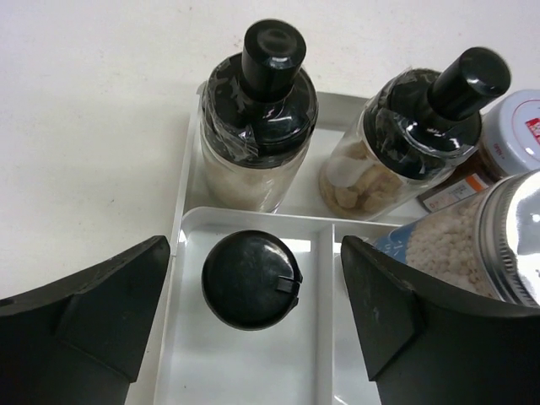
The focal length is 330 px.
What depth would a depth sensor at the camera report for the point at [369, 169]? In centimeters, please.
19.7 centimeters
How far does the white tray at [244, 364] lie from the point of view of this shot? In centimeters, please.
22.1 centimeters
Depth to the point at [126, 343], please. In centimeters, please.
10.9 centimeters
